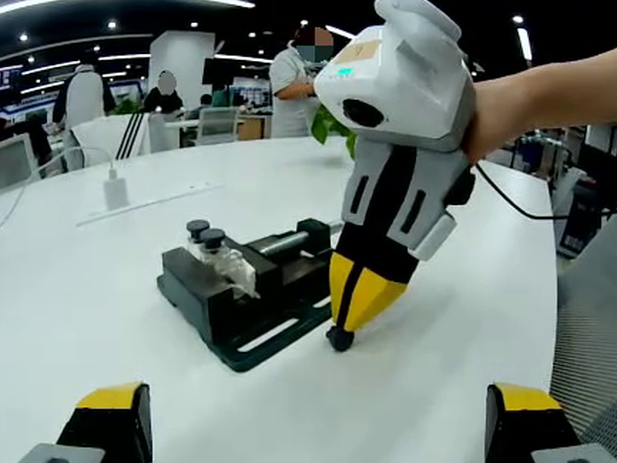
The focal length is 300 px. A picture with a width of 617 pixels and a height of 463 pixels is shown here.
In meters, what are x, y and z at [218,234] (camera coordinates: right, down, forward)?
(-0.064, 0.001, 0.210)

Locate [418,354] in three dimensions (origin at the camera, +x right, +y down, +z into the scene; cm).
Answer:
(8.0, 8.7, 19.5)

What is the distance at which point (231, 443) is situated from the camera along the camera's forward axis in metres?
0.12

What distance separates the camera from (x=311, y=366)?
7.16 inches

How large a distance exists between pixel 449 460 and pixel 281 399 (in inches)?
4.12

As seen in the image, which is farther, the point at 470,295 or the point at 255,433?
the point at 470,295

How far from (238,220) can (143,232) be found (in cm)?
13.3

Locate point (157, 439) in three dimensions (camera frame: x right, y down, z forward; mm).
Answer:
(-83, 109, 118)

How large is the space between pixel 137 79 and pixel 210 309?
6904mm

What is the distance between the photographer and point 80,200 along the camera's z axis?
49.1cm

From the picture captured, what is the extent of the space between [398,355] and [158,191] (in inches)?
20.26

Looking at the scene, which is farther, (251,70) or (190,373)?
(251,70)

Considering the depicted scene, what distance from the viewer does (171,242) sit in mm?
335

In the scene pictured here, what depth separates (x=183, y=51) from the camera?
4786 millimetres

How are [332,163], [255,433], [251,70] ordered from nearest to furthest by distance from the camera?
[255,433] < [332,163] < [251,70]

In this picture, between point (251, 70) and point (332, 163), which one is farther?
point (251, 70)

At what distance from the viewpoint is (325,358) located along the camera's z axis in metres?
0.19

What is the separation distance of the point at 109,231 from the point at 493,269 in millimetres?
513

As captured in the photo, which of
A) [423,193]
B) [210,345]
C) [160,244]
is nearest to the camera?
[423,193]

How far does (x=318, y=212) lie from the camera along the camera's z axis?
0.45 m

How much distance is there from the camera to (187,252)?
0.22 metres

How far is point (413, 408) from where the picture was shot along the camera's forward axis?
151 mm

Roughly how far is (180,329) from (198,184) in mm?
435
